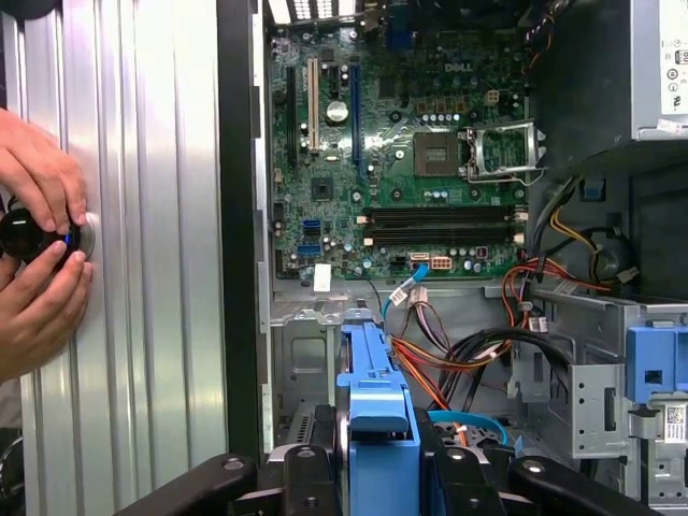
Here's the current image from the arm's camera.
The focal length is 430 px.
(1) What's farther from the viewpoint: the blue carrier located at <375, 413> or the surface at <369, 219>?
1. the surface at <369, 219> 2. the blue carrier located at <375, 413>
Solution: 1.
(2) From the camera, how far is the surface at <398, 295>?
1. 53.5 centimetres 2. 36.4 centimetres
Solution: 2.
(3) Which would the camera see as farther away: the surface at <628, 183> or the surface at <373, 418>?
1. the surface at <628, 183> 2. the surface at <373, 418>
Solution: 1.
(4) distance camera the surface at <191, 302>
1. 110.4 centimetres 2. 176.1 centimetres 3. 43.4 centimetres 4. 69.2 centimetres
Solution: 3.
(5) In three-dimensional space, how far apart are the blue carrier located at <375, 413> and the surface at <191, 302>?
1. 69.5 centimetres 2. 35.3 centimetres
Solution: 2.
